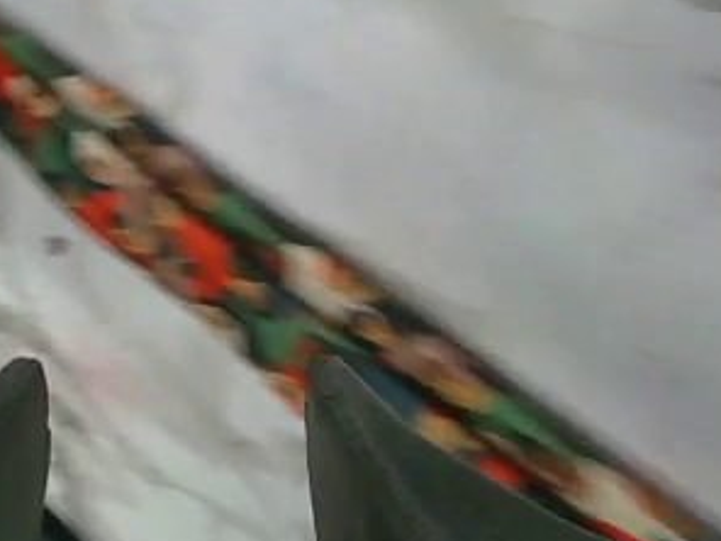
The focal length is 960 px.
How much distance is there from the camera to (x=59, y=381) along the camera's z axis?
352mm

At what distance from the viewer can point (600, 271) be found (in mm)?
208

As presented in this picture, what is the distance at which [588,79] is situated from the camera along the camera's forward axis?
19.2cm

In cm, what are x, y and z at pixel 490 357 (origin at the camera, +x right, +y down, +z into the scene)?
(3.0, 2.0, 23.3)

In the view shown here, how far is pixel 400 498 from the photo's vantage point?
0.090 metres

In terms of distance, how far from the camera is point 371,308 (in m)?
0.240

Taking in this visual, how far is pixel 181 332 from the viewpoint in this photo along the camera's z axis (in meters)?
0.297

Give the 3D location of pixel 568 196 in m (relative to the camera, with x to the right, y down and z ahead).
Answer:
(0.042, -0.015, 0.205)

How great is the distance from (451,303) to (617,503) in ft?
0.187

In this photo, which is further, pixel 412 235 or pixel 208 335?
pixel 208 335

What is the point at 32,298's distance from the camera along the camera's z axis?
0.338 meters

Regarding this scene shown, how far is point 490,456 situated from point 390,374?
0.031 metres

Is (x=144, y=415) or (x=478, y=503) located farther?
(x=144, y=415)

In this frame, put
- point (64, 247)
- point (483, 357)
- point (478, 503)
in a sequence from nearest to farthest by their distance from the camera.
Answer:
point (478, 503) < point (483, 357) < point (64, 247)

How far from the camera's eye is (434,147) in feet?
0.712

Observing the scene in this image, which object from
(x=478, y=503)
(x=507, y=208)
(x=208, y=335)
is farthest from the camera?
(x=208, y=335)

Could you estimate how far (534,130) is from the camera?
0.663 ft

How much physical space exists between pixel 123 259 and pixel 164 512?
0.382 feet

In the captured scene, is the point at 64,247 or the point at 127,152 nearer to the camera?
the point at 127,152

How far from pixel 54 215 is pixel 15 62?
0.058m

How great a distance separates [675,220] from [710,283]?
1.4 cm

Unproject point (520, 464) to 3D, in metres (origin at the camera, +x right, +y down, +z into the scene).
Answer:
(0.036, 0.045, 0.233)

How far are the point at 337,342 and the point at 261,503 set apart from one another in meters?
0.091
